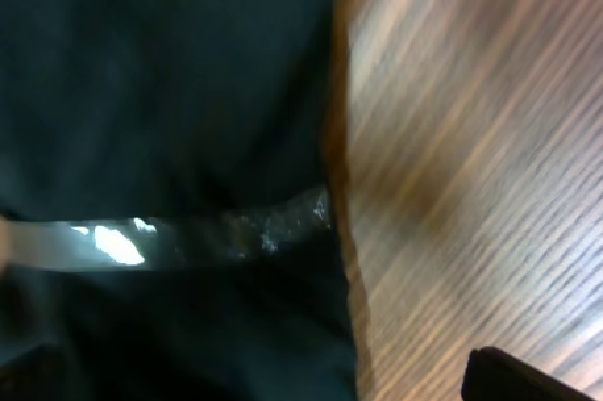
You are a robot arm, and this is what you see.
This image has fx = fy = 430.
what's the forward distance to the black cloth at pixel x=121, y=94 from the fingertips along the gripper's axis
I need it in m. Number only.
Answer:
0.061
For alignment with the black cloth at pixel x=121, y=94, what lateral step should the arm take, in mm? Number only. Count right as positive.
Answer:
-44
